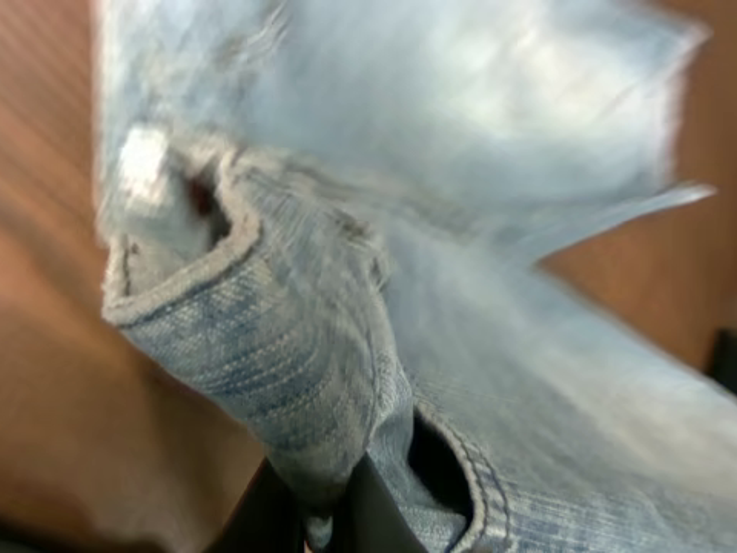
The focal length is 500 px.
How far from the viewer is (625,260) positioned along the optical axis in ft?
1.68

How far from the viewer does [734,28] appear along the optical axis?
58.8 centimetres

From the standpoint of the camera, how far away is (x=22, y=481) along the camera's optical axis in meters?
0.22

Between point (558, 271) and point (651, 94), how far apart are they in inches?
7.41

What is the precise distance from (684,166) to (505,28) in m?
0.32

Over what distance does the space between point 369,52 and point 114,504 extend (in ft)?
0.93

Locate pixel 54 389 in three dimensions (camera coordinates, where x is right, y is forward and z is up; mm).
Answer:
(-147, 220, -53)

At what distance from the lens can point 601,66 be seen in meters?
0.43

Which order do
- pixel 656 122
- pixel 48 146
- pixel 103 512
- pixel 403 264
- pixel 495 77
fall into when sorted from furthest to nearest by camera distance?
pixel 656 122
pixel 495 77
pixel 403 264
pixel 103 512
pixel 48 146

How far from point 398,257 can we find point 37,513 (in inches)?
9.34

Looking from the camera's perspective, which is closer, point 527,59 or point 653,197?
point 527,59

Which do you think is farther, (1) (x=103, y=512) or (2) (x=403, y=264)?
(2) (x=403, y=264)

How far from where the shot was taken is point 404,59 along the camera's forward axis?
0.31m

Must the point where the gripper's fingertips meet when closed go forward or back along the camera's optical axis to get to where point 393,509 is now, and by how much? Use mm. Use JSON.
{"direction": "back", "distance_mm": 30}

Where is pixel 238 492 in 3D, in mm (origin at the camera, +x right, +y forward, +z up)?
(-76, 284, -126)

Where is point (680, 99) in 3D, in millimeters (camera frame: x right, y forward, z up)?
(319, 539, 182)

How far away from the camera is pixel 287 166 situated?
275mm

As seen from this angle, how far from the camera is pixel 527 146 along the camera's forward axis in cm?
38.5

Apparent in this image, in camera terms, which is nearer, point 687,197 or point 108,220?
point 108,220

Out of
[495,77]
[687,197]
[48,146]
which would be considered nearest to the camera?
[48,146]

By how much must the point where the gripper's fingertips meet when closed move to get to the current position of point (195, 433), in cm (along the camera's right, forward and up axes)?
(-8.5, 17.0, -5.2)

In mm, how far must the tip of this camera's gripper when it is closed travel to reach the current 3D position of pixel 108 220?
183

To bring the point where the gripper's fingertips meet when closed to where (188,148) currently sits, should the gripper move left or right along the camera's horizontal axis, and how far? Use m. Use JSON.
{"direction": "left", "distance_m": 0.079}

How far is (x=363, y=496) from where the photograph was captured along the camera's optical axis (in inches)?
2.63

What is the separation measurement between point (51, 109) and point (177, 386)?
14.5cm

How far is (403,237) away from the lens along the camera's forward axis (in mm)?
325

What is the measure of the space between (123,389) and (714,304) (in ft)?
2.25
